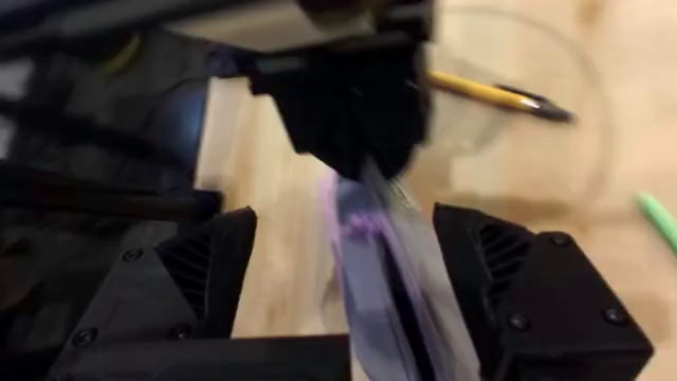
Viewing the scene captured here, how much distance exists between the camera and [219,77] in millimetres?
433

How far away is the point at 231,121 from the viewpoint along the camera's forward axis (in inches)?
16.41

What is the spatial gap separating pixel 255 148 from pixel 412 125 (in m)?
0.23

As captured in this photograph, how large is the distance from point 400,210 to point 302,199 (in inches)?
5.41

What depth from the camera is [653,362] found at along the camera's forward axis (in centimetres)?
26.0

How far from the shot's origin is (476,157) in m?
0.32

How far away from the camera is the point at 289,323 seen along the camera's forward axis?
0.36m

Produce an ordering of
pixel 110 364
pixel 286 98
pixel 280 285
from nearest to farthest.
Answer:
pixel 110 364 → pixel 286 98 → pixel 280 285

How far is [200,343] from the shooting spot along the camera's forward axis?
9.8cm

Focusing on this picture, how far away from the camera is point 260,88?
206mm

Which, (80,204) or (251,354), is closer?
(251,354)

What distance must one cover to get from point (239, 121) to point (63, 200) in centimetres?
18.6

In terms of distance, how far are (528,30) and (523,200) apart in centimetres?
14.1

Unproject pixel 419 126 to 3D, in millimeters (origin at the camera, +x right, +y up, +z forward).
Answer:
(42, 32, 214)

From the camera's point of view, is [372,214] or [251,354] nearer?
[251,354]

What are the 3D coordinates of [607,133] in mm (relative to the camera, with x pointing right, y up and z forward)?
(196, 38, 287)

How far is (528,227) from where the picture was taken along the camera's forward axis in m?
0.30

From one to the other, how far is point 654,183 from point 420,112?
19.3 cm

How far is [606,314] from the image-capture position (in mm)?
108

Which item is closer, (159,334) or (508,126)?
(159,334)

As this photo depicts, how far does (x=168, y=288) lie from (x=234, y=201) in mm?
284

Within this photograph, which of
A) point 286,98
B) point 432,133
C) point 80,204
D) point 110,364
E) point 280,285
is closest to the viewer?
point 110,364

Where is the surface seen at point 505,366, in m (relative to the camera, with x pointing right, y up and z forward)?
(0.044, -0.049, 0.104)
